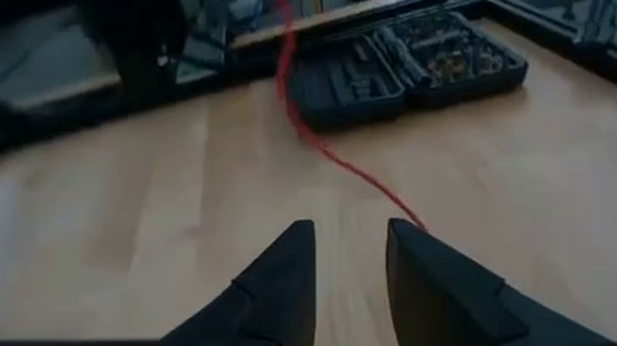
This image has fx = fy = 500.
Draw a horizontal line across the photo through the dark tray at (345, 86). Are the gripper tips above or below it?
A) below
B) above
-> A) below
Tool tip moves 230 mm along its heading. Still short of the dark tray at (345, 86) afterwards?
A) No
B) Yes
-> B) Yes
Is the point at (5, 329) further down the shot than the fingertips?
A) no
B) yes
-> B) yes
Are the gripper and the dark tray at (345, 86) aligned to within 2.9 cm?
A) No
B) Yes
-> A) No
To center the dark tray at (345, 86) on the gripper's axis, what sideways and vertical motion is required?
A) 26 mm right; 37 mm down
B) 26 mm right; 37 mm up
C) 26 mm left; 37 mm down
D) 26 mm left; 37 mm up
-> A) 26 mm right; 37 mm down
